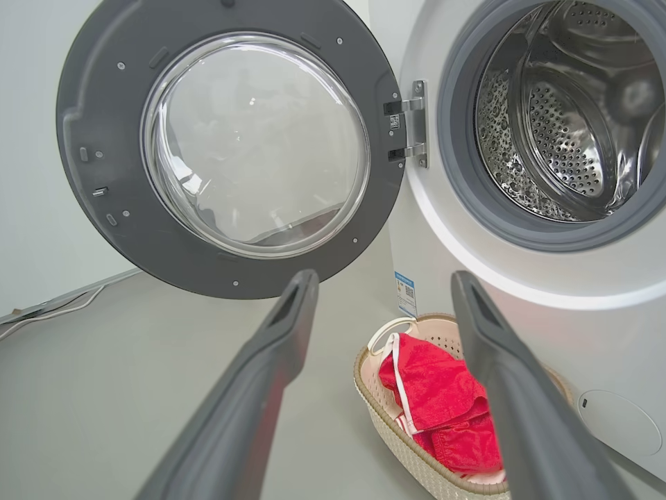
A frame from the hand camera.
distance from camera to the point at (602, 315)? Roughly is fine.
Answer: The point at (602, 315) sits about 379 mm away.
Find the distance between the point at (524, 358) and the camera. Roughly is fine.
Answer: It's 67 mm away.
How long would a straight line from the point at (524, 358) to the point at (494, 239) be? Roughly is fine.
Answer: I get 482 mm.
